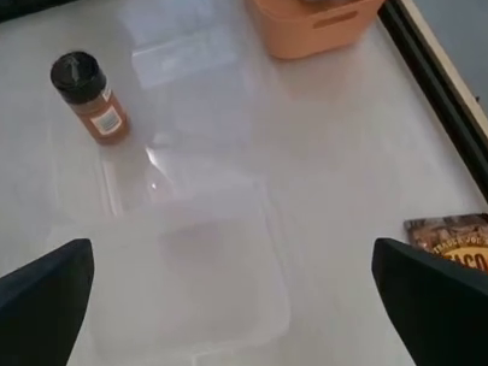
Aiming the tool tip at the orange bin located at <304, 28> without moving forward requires 93 millimeters right and 67 millimeters up.
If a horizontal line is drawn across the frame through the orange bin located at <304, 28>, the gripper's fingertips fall below it.
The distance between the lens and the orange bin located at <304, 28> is 389 millimeters.
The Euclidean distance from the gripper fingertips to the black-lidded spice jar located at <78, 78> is 288 millimeters.
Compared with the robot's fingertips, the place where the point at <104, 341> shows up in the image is lower.
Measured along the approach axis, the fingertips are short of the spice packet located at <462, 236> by 220 millimeters.
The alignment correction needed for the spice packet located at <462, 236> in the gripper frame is 228 millimeters right and 112 millimeters down.
